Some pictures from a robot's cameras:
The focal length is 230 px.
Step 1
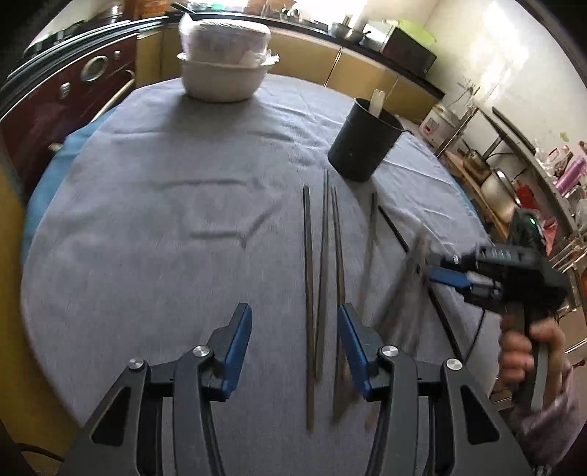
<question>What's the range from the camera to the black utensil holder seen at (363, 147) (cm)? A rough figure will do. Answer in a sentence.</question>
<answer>From the viewpoint of this photo, the black utensil holder seen at (363, 147) is 26 centimeters away.</answer>
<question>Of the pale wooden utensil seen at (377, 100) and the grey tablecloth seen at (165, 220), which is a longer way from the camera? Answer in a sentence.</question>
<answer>Of the pale wooden utensil seen at (377, 100) and the grey tablecloth seen at (165, 220), the more remote from the camera is the pale wooden utensil.</answer>
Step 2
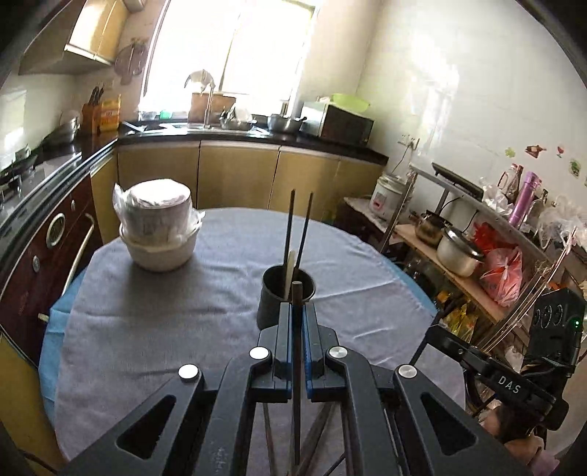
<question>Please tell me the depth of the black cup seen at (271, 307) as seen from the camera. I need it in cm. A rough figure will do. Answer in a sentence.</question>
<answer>Judging by eye, the black cup seen at (271, 307) is 32 centimeters from the camera.</answer>
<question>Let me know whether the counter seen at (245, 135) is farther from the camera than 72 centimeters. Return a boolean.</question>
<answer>True</answer>
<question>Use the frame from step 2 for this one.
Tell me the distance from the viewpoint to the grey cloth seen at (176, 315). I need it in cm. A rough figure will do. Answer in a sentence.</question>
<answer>The depth of the grey cloth seen at (176, 315) is 34 centimeters.</answer>
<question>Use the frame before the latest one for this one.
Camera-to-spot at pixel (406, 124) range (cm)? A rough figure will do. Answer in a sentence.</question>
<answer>The range from the camera to the spot at pixel (406, 124) is 108 centimeters.</answer>
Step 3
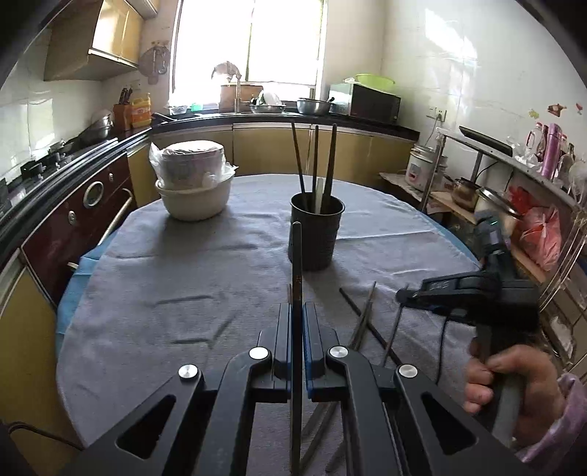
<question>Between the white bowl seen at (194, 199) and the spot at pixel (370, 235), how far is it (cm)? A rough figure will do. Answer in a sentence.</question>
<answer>The estimated distance from the white bowl seen at (194, 199) to the spot at pixel (370, 235) is 37 centimeters.</answer>
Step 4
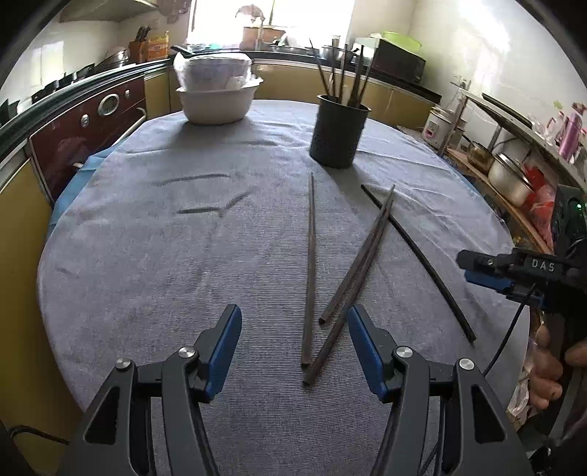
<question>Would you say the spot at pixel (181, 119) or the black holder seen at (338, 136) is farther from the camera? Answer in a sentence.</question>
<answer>Given the spot at pixel (181, 119) and the black holder seen at (338, 136), the farther one from the lens is the spot at pixel (181, 119).</answer>
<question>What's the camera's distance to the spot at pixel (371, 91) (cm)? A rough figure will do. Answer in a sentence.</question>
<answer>Along the camera's viewing axis, the spot at pixel (371, 91) is 103 centimeters out.</answer>
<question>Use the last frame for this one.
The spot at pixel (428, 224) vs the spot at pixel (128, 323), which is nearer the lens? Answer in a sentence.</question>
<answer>Of the spot at pixel (128, 323) and the spot at pixel (428, 224), the one nearer the lens is the spot at pixel (128, 323).</answer>
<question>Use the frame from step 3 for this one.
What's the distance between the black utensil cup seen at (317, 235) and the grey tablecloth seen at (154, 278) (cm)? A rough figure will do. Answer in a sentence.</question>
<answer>The estimated distance from the grey tablecloth seen at (154, 278) to the black utensil cup seen at (317, 235) is 26 centimeters.</answer>
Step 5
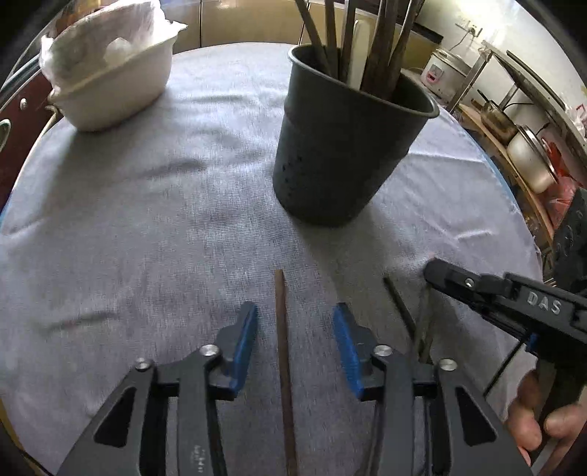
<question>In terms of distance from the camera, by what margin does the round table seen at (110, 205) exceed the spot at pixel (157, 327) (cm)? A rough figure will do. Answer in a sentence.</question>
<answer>The depth of the round table seen at (110, 205) exceeds that of the spot at pixel (157, 327) by 2 centimeters.</answer>
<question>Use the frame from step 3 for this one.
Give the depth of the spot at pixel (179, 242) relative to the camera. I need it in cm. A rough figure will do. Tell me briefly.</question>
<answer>The spot at pixel (179, 242) sits 39 centimeters from the camera.</answer>
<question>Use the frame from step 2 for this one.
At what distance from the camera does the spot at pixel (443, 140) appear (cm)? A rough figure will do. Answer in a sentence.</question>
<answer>From where the picture was taken, the spot at pixel (443, 140) is about 105 centimeters away.</answer>
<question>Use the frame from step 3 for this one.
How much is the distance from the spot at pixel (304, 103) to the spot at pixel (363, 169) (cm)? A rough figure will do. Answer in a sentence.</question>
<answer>A straight line from the spot at pixel (304, 103) to the spot at pixel (363, 169) would be 64 centimeters long.</answer>
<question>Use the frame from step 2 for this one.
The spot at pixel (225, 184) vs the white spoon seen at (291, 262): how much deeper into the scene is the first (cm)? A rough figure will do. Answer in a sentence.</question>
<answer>Relative to the white spoon seen at (291, 262), the spot at pixel (225, 184) is further back by 75 centimeters.</answer>
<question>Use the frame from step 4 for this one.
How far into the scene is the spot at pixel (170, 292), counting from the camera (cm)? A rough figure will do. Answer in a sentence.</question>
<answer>The spot at pixel (170, 292) appears at a camera distance of 16 centimeters.</answer>
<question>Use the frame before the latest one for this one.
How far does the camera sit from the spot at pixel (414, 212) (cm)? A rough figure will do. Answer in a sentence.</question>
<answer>Relative to the camera, the spot at pixel (414, 212) sits at a depth of 28 centimeters.</answer>
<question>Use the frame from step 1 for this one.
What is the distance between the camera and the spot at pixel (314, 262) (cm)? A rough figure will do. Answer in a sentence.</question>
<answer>From where the picture was taken, the spot at pixel (314, 262) is about 21 centimeters away.</answer>
